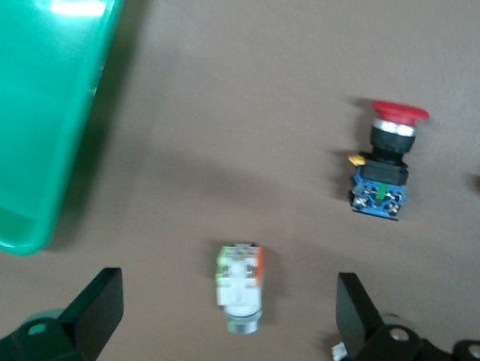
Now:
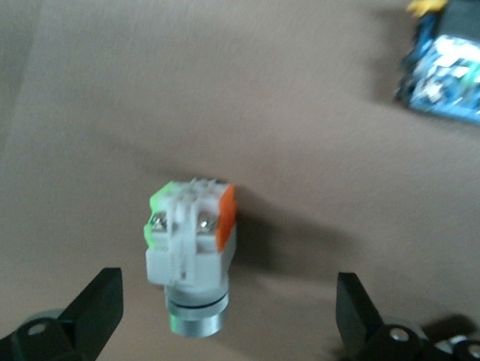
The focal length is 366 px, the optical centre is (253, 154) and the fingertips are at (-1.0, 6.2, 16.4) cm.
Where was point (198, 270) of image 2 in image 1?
[246, 297]
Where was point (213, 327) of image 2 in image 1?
[253, 328]
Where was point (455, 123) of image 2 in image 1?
[374, 217]
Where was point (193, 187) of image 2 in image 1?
[239, 249]
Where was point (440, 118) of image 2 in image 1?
[367, 214]
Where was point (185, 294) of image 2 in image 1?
[238, 310]
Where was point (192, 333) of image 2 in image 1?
[241, 331]
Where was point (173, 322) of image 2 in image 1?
[230, 326]
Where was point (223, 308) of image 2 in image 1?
[259, 317]
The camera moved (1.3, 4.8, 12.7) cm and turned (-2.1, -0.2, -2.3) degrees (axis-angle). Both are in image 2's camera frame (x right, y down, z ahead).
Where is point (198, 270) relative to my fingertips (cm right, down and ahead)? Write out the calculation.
Same point in image 1: (246, 297)
Lens distortion: small
With the camera's turn undone = (246, 297) rotated by (2.1, 0.2, 2.3) degrees = (242, 281)
Disparity in x = 242 - 198 = 44 px
Pixels from centre = 242 - 253 = -11 px
Depth = (focal length × move right - pixels from centre × move ahead) / disparity = (366 × 1.3 - (-11) × 12.7) / 44 = (475.8 - (-139.7)) / 44 = 615.5 / 44 = 14.0 cm
Right of the camera = (x - centre x) × depth / focal length = (198 - 253) × 14.0 / 366 = -2.1 cm
Down from the camera = (y - centre y) × depth / focal length = (270 - 154) × 14.0 / 366 = 4.4 cm
Offset = (right, down, depth) - fingertips = (-2.1, 4.4, 14.0) - (-1.0, 6.2, 16.4) = (-1.1, -1.8, -2.4) cm
Between the fingers? no
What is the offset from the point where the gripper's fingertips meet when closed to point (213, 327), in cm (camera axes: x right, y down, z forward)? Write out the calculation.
Same point in image 1: (253, 328)
Lens distortion: small
With the camera's turn undone = (253, 328) rotated by (2.1, 0.2, 2.3) degrees = (248, 312)
Disparity in x = 248 - 213 = 35 px
Pixels from centre = 248 - 253 = -5 px
Depth = (focal length × move right - pixels from centre × move ahead) / disparity = (366 × 1.3 - (-5) × 12.7) / 35 = (475.8 - (-63.5)) / 35 = 539.3 / 35 = 15.4 cm
Right of the camera = (x - centre x) × depth / focal length = (213 - 253) × 15.4 / 366 = -1.7 cm
Down from the camera = (y - centre y) × depth / focal length = (327 - 154) × 15.4 / 366 = 7.3 cm
Offset = (right, down, depth) - fingertips = (-1.7, 7.3, 15.4) - (-1.0, 6.2, 16.4) = (-0.7, 1.1, -1.0) cm
Between the fingers? yes
